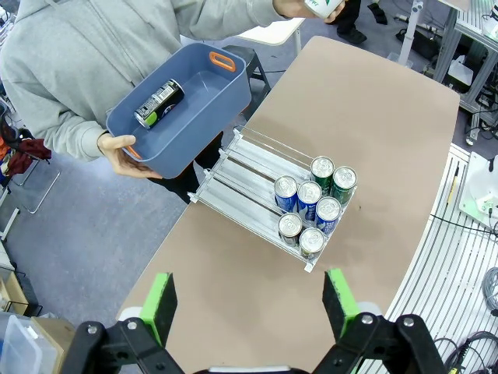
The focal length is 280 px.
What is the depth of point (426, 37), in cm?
199.5
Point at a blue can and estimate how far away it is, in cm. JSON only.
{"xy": [285, 185], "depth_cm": 59.2}
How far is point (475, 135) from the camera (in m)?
1.461
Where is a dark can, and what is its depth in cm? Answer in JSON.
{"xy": [168, 97], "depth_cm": 56.0}
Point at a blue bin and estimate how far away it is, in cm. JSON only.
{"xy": [212, 77], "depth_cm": 62.6}
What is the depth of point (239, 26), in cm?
59.0
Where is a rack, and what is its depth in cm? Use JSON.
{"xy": [236, 188], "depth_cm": 75.7}
